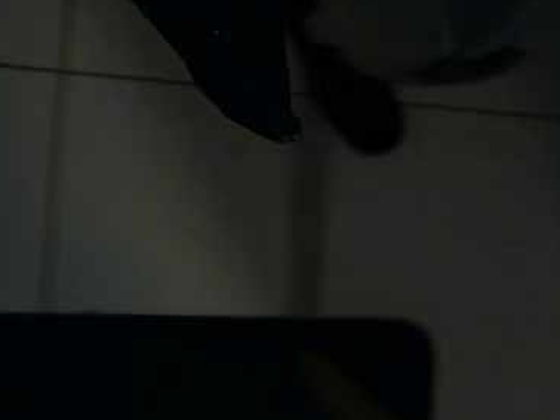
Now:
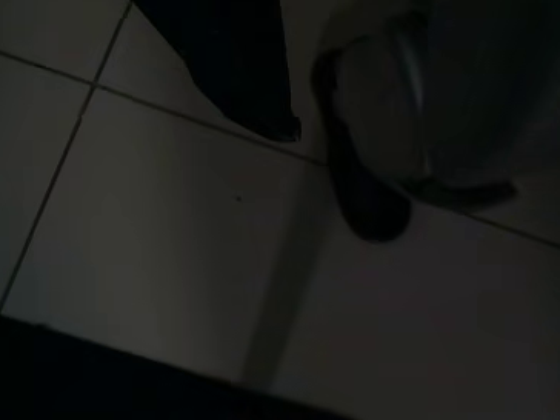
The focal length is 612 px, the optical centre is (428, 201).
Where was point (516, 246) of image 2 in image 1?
[507, 127]
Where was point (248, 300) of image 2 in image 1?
[274, 239]
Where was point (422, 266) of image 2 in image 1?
[426, 167]
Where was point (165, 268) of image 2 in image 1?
[188, 230]
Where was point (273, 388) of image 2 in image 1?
[320, 312]
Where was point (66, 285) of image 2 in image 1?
[99, 270]
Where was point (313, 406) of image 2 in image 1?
[361, 318]
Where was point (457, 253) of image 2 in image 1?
[455, 146]
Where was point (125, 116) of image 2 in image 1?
[102, 94]
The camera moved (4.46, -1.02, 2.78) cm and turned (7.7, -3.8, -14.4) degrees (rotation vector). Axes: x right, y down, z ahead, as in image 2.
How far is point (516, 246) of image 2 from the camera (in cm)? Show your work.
Match in image 1: (507, 127)
Lens distortion: small
Without the rotation = (507, 127) rotated by (-7.7, 3.8, 14.4) degrees = (554, 236)
Disparity in x = 554 - 516 = 38 px
Pixels from centre = 554 - 428 = 126 px
Depth = (focal length * move right - pixels from centre * move ahead) / disparity = (612 * 4.46 - 126 * 2.78) / 38 = (2729.52 - 350.28) / 38 = 2379.24 / 38 = 62.6 cm
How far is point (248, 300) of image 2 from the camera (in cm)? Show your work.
Match in image 1: (274, 239)
Lens distortion: small
Without the rotation = (274, 239) rotated by (-7.7, 3.8, 14.4) degrees = (300, 286)
Disparity in x = 300 - 248 = 52 px
Pixels from centre = 300 - 428 = -128 px
Depth = (focal length * move right - pixels from centre * move ahead) / disparity = (612 * 4.46 - (-128) * 2.78) / 52 = (2729.52 - (-355.84)) / 52 = 3085.36 / 52 = 59.3 cm
